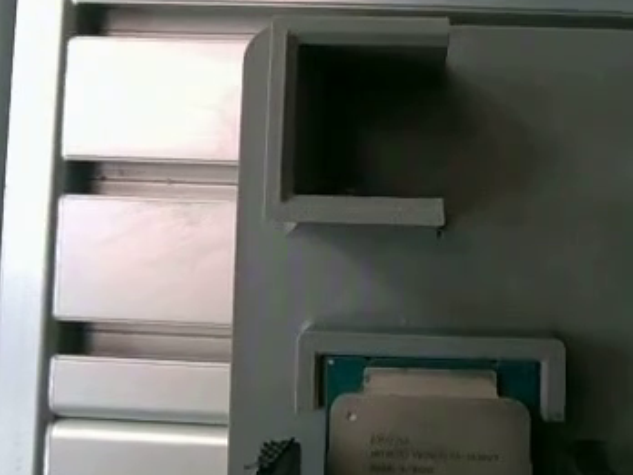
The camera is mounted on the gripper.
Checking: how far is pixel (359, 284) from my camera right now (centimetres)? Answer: Depth: 17.0 centimetres.
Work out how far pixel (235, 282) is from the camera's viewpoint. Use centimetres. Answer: Maybe 17.4 centimetres.
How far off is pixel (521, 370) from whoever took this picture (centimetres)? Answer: Roughly 15.6 centimetres from the viewpoint.
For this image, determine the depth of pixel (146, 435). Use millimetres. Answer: Somewhere near 185 millimetres.
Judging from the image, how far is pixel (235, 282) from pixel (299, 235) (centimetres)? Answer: Looks like 1.9 centimetres.
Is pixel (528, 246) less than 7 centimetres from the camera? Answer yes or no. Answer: no
